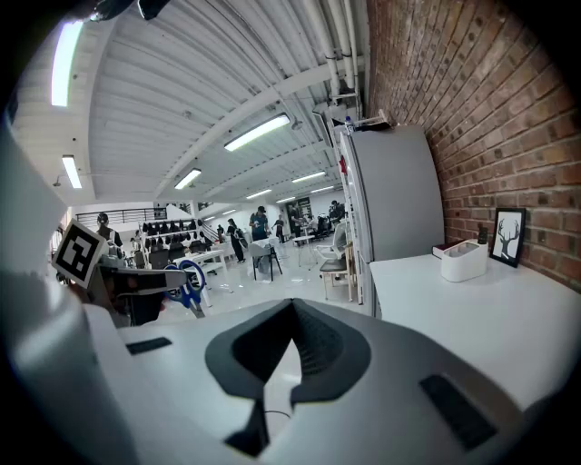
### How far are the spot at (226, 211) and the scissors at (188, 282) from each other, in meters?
Around 4.806 m.

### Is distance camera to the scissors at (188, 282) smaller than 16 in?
Yes.

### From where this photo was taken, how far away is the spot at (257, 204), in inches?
Roughly 171.3 in from the viewpoint.

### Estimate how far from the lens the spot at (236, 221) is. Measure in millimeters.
About 4438 mm.

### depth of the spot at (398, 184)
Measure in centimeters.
Its depth is about 67.1 cm.

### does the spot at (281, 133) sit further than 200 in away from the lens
No.

